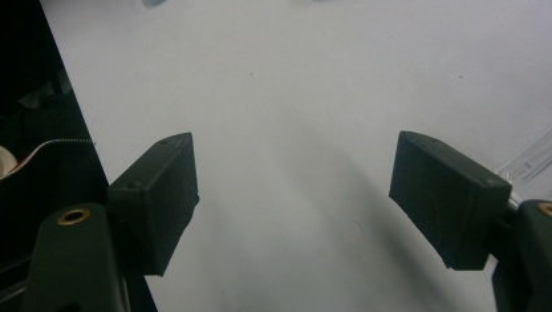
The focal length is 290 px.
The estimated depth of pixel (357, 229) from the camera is 0.128 meters.
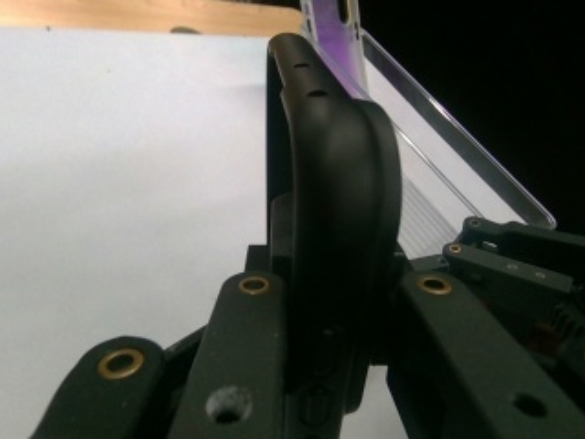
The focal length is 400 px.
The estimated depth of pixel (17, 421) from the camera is 0.154 meters.
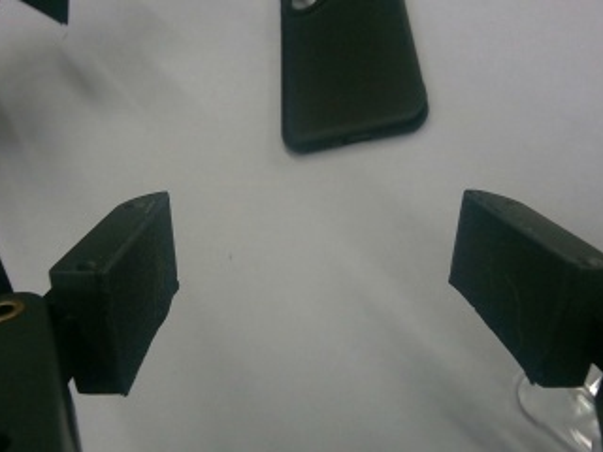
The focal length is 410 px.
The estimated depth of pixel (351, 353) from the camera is 0.171 meters.
